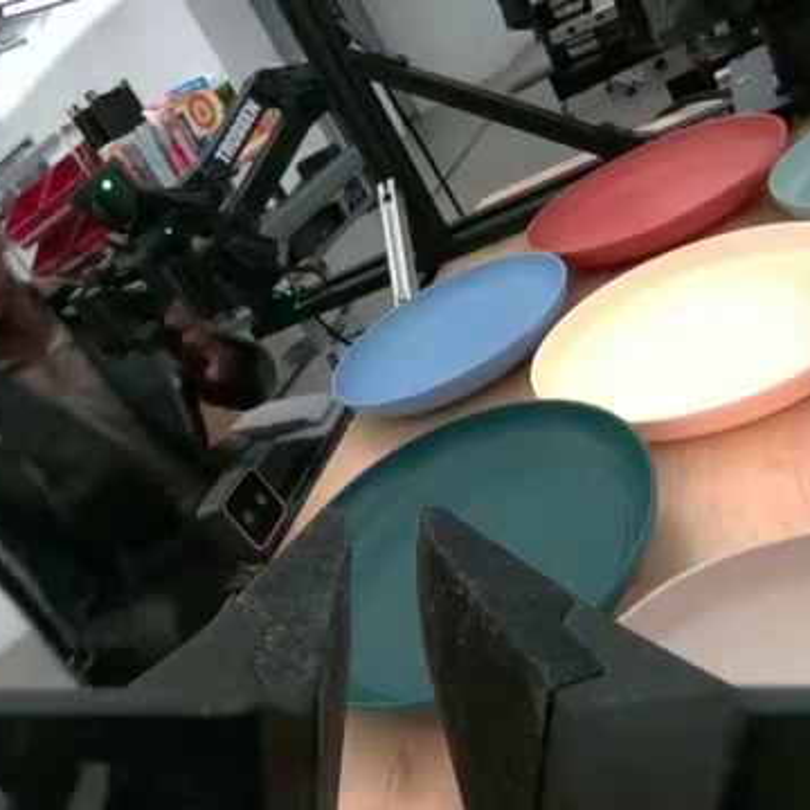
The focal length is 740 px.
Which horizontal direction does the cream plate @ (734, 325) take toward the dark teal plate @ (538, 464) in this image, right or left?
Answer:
left
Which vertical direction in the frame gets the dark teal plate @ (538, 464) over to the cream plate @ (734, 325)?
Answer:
up
